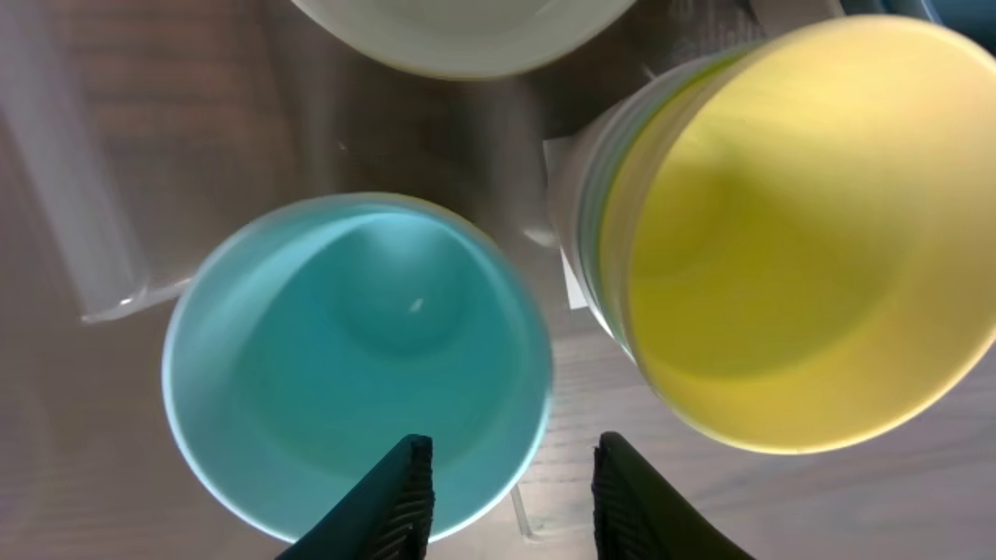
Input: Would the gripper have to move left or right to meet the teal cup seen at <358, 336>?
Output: Left.
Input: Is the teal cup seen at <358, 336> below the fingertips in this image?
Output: No.
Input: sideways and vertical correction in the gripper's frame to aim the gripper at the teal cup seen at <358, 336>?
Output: 5.5 cm left, then 3.4 cm down.
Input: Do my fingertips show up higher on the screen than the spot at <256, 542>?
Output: Yes.
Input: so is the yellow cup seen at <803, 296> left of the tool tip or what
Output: No.
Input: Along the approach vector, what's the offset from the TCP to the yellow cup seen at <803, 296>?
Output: 4.5 cm.
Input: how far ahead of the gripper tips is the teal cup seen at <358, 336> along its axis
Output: 9.6 cm.
